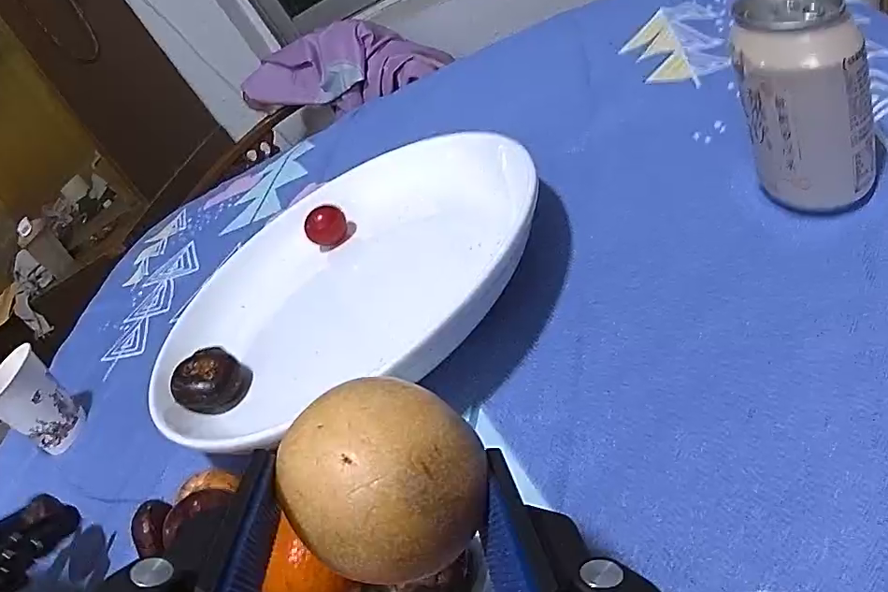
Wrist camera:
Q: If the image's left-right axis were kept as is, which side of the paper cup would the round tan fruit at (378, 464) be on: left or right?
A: right
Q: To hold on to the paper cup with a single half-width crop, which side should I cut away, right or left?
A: right
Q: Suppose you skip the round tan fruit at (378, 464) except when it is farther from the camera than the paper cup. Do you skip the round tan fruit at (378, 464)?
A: yes
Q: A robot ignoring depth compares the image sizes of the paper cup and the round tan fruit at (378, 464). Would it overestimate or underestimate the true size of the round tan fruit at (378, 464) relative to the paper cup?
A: overestimate
